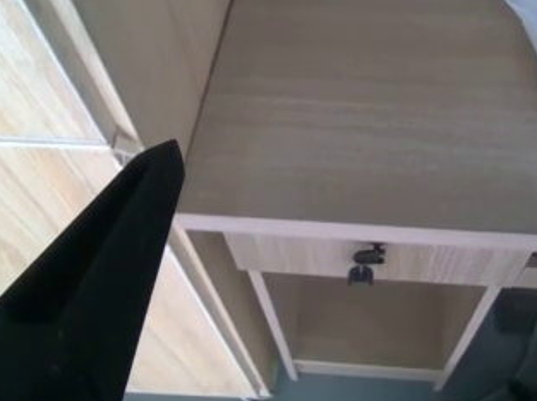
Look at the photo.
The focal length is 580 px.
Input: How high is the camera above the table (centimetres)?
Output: 40.6cm
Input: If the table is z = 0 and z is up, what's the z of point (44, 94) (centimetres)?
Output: 15.7cm
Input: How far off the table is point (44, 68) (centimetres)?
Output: 17.9cm
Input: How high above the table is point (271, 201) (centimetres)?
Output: 0.0cm
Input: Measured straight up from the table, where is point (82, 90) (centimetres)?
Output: 15.8cm
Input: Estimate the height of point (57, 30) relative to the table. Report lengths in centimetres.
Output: 19.9cm
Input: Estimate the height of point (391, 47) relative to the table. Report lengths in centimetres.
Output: 0.0cm
